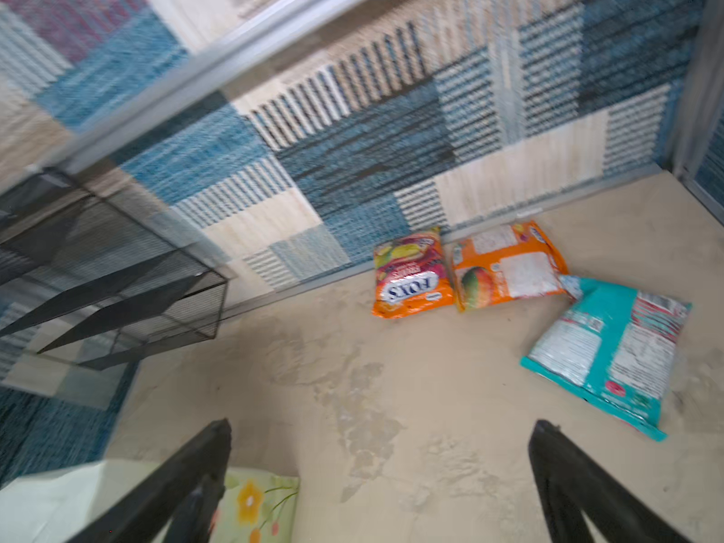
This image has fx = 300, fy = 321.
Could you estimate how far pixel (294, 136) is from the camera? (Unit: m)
0.448 meters
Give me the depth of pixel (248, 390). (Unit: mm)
577 millimeters
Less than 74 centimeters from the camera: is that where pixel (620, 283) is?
Yes
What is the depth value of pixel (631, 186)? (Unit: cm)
44.2 centimeters
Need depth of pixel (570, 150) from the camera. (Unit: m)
0.453 meters
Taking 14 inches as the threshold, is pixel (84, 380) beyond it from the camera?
Yes
